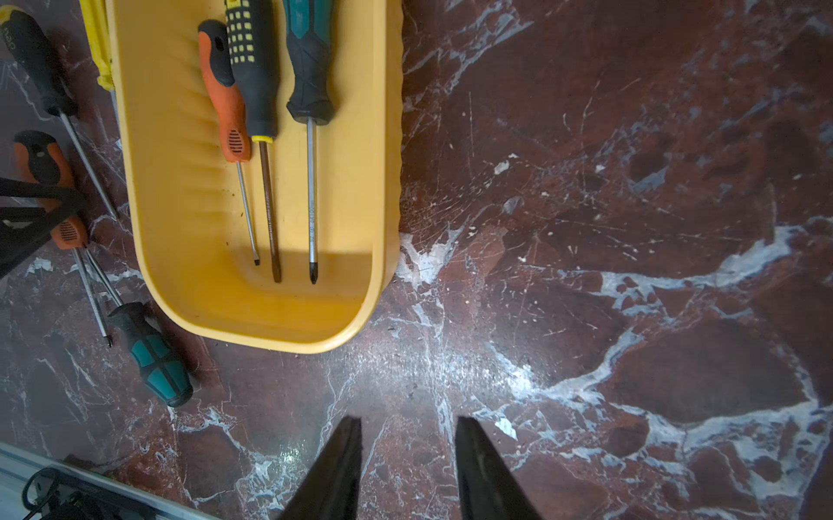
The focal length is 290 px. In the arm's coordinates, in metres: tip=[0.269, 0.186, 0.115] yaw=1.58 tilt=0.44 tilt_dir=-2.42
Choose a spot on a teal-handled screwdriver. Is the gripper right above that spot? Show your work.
Teal-handled screwdriver: at (309, 68)
Spot straight below the gripper: (455, 319)
Gap right in the image ~ -0.086 m
Gap up in the image ~ 0.145 m
Image right, in the arm's axes = (cos(yaw), sin(yaw)) = (cos(1.58), sin(1.58)) = (-0.009, 1.000)
Image up, in the arm's axes = (-sin(yaw), cos(yaw)) = (-1.000, -0.009)
Move = gap right * image right + gap up * image up = -0.086 * (-0.009, 1.000) + 0.145 * (-1.000, -0.009) = (-0.144, -0.087) m
Goal = tip + move = (0.269, 0.186) + (-0.144, -0.087) = (0.125, 0.099) m
Distance to move = sqrt((-0.144)**2 + (-0.087)**2) = 0.168 m
Lined up (within 0.02 m)? 0.168 >= 0.02, so no
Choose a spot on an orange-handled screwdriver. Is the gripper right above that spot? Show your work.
Orange-handled screwdriver: at (225, 99)
Spot straight below the gripper: (455, 319)
Gap right in the image ~ -0.157 m
Gap up in the image ~ 0.138 m
Image right, in the arm's axes = (cos(yaw), sin(yaw)) = (cos(1.58), sin(1.58)) = (-0.009, 1.000)
Image up, in the arm's axes = (-sin(yaw), cos(yaw)) = (-1.000, -0.009)
Move = gap right * image right + gap up * image up = -0.157 * (-0.009, 1.000) + 0.138 * (-1.000, -0.009) = (-0.137, -0.158) m
Goal = tip + move = (0.269, 0.186) + (-0.137, -0.158) = (0.132, 0.028) m
Distance to move = sqrt((-0.137)**2 + (-0.158)**2) = 0.209 m
Lined up (within 0.02 m)? 0.209 >= 0.02, so no
